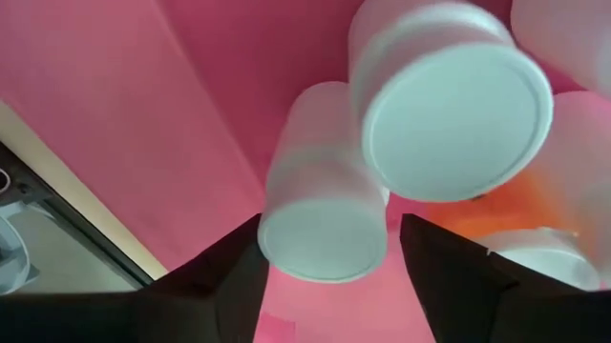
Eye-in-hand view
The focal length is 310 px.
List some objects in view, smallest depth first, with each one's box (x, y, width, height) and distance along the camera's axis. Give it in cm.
- white round plastic object: [259, 158, 129, 125]; 7.9 cm
- white round plastic object: [478, 228, 122, 63]; 8.4 cm

